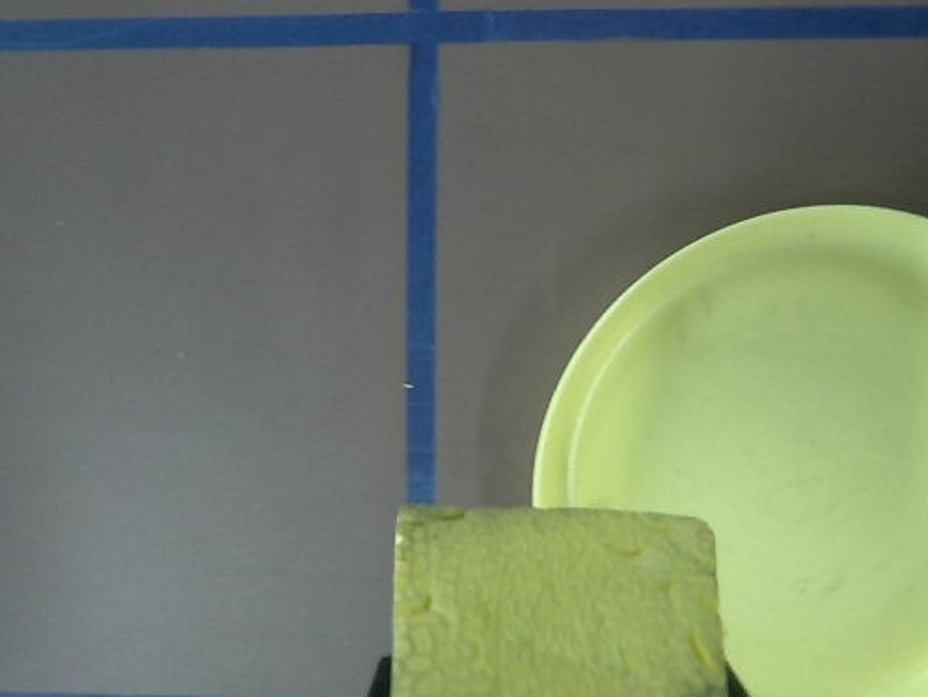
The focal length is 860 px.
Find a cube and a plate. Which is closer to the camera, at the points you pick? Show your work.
Cube: at (554, 632), depth ≈ 13.6 cm
Plate: at (815, 474), depth ≈ 29.5 cm
Depths: 13.6 < 29.5
Closer to the camera: cube
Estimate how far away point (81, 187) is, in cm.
29.4
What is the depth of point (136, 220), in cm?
29.5
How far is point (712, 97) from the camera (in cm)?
28.2
